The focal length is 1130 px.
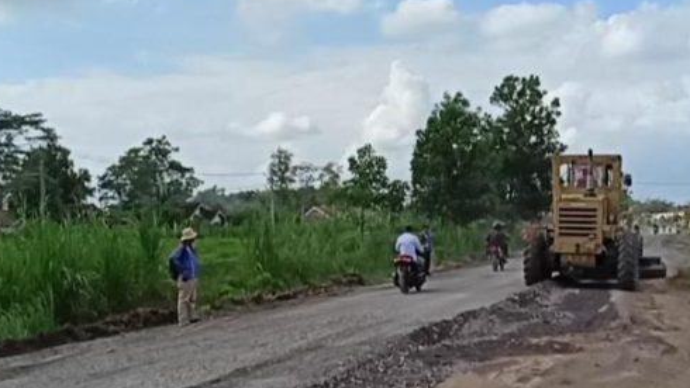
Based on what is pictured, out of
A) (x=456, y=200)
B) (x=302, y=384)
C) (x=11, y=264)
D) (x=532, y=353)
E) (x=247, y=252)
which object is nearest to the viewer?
(x=302, y=384)

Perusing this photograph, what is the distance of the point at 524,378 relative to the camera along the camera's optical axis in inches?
468

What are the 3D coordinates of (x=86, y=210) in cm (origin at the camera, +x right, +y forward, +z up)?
(-503, 2201, -32)

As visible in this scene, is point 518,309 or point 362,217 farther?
point 362,217

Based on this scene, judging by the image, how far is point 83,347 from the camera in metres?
16.6

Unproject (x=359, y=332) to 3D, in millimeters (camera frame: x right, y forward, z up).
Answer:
(219, 16778, -2056)

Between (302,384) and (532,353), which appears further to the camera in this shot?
(532,353)

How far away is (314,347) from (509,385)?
4.07 metres

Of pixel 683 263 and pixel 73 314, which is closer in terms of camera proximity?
pixel 73 314

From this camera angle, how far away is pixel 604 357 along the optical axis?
13572 mm

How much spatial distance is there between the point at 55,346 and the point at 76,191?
1293cm

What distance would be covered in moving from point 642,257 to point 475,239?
24.4 m

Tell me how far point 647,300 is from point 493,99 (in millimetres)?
37897

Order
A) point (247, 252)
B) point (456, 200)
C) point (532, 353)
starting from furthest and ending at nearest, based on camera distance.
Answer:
point (456, 200), point (247, 252), point (532, 353)

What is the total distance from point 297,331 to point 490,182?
133ft

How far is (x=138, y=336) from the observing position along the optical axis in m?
17.9

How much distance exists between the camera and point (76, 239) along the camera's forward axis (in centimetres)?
1948

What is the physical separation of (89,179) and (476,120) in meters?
19.7

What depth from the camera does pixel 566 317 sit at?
62.5 ft

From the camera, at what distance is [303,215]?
33.2 m

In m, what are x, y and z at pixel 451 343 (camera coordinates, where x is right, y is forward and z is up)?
(1.40, 14.89, -1.97)

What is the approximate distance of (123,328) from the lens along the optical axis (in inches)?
752

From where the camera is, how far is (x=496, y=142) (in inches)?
2314
